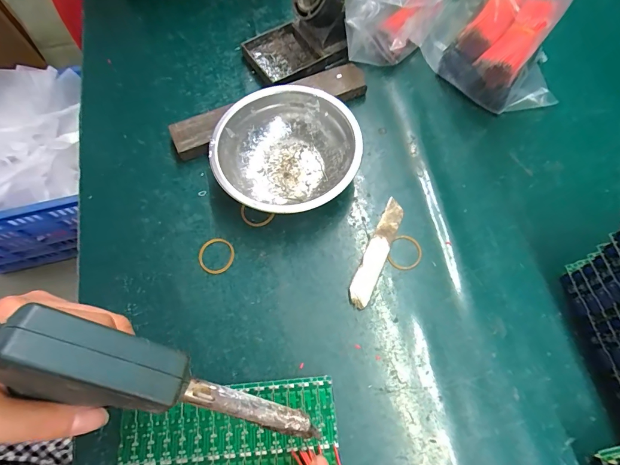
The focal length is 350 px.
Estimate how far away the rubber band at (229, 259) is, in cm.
30.5
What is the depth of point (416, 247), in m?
0.302
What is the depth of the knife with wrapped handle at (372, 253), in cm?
30.4
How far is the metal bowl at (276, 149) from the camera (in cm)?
32.0
